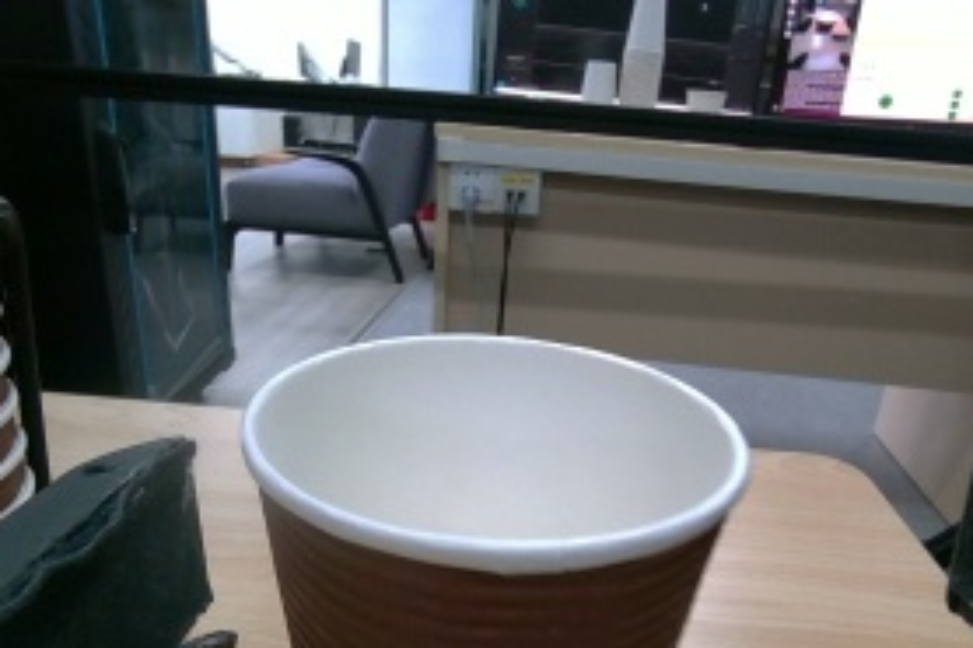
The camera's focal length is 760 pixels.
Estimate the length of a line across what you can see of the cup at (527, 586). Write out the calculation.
Actual size ≈ 6.6 cm
Edge pixels: (281, 586), (698, 586)
Size in the image = 698 - 281 = 417 px
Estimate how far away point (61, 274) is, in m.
1.405
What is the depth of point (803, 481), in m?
0.365
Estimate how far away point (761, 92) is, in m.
1.749
